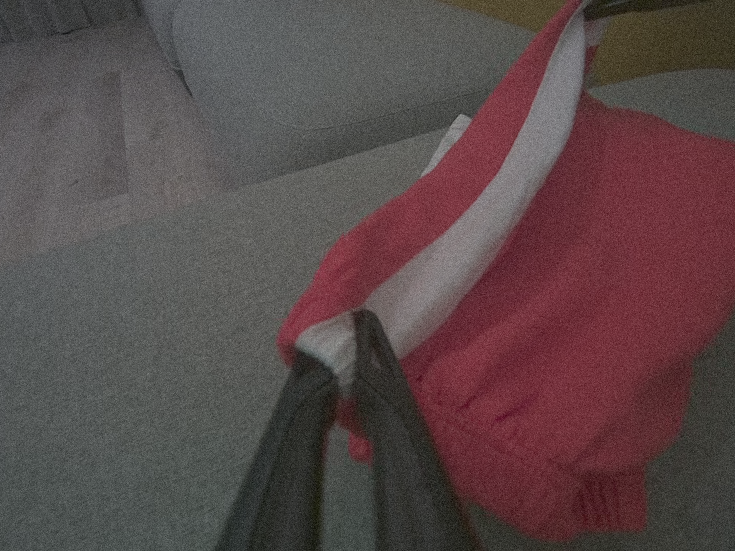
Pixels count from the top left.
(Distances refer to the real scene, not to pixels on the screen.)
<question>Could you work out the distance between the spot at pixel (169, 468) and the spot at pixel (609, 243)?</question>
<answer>0.207 m</answer>
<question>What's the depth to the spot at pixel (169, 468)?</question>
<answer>0.133 m</answer>
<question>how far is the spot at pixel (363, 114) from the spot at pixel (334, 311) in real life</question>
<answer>0.423 m</answer>
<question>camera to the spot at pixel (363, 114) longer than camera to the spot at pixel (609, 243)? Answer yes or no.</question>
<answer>yes</answer>
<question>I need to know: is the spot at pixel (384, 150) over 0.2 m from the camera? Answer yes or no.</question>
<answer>yes</answer>
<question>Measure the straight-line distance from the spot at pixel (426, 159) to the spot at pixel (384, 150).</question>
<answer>0.049 m</answer>
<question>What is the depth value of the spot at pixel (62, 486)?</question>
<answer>0.128 m</answer>
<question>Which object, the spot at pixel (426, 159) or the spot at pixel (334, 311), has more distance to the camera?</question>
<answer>the spot at pixel (426, 159)</answer>
